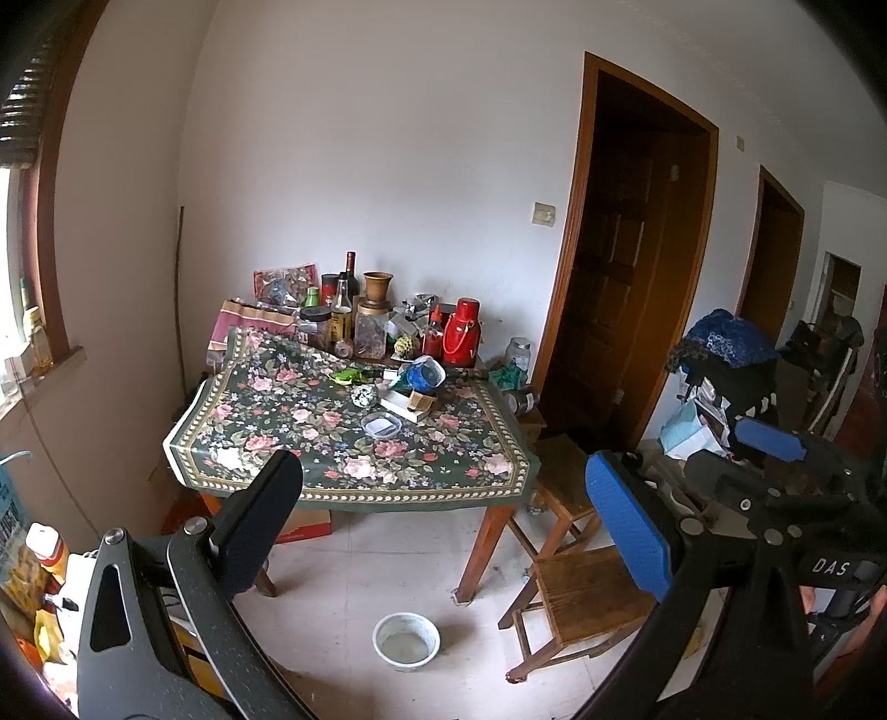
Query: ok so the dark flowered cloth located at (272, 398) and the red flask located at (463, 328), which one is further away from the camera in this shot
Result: The red flask
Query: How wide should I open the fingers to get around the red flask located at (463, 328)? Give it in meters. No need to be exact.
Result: About 0.10 m
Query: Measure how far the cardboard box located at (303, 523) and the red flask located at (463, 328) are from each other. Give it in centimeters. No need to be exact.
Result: About 89 cm
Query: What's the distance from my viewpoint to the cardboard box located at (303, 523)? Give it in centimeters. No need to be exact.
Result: About 105 cm
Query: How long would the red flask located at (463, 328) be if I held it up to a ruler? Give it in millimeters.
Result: About 196 mm
